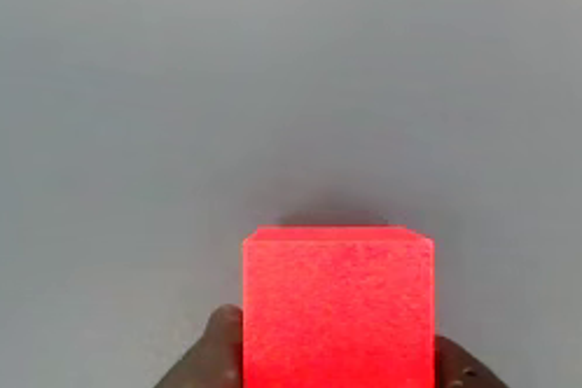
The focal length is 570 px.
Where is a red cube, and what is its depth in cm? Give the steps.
Position in the image: (337, 326)
Edge pixels: (244, 329), (435, 329)
Size in the image = 435 - 244 = 191 px
True size: about 3.8 cm
Distance from the camera = focal length * true size / size in the image = 570 * 3.8 / 191 = 11.3 cm
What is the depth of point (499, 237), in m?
0.149
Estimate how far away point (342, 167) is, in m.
0.149
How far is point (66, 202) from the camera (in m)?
0.147
